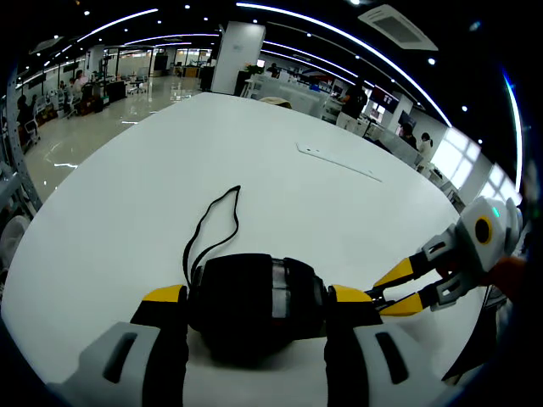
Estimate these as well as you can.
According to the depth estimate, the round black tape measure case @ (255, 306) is 0.07 meters from the camera.
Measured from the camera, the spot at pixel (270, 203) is 0.25 meters away.
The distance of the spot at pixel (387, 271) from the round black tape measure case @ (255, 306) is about 0.24 meters.
